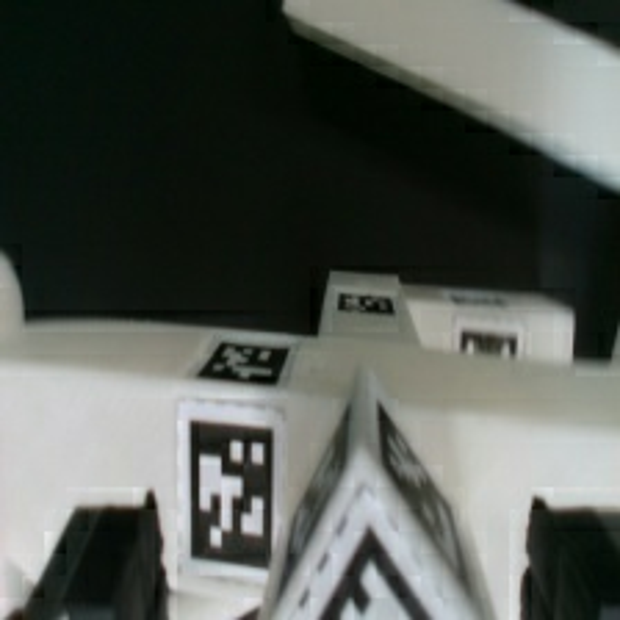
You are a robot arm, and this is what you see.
Prompt: how wide the block @ column 231, row 471 is?
Response: 2.4 cm or so.

